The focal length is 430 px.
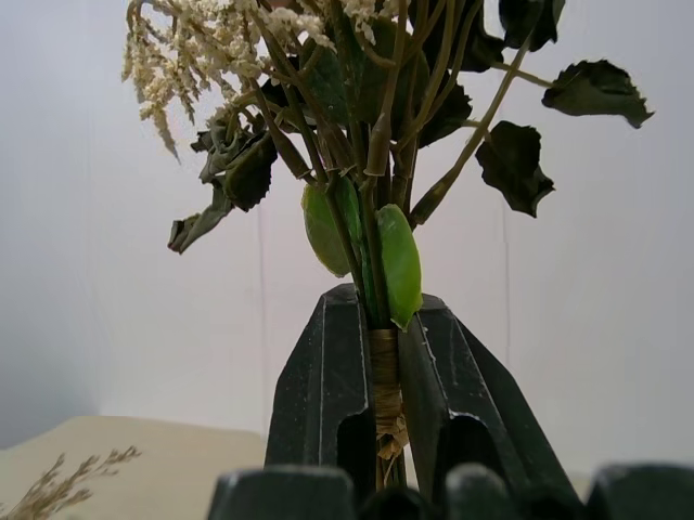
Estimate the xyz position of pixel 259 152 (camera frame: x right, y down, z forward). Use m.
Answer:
(-0.021, -0.028, 0.111)

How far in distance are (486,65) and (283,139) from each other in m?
0.062

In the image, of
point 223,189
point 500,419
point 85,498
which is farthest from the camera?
point 85,498

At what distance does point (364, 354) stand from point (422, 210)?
51 mm

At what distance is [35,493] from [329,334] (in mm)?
676

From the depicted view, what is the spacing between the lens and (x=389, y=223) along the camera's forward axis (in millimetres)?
87

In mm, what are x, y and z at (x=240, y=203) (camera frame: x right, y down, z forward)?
(-28, -16, 116)

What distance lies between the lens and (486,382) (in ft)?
0.217

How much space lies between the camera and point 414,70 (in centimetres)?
8.6

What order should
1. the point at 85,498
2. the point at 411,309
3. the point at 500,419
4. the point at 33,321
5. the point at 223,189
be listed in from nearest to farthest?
the point at 500,419
the point at 411,309
the point at 223,189
the point at 85,498
the point at 33,321

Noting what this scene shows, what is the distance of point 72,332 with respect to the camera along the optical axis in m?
0.852

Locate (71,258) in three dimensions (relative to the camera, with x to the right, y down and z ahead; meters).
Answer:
(-0.535, -0.004, 0.832)

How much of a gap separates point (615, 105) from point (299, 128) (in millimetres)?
89

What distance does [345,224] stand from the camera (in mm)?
92

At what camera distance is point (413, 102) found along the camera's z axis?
0.302 feet

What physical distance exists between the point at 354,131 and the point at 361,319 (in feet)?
0.128

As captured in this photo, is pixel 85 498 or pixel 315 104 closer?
pixel 315 104

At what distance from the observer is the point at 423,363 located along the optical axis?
0.070m

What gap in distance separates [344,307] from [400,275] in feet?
0.042

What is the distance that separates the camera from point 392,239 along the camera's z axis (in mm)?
86

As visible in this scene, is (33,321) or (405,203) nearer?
(405,203)

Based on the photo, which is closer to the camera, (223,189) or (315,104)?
(315,104)

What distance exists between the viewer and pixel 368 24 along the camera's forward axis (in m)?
0.081
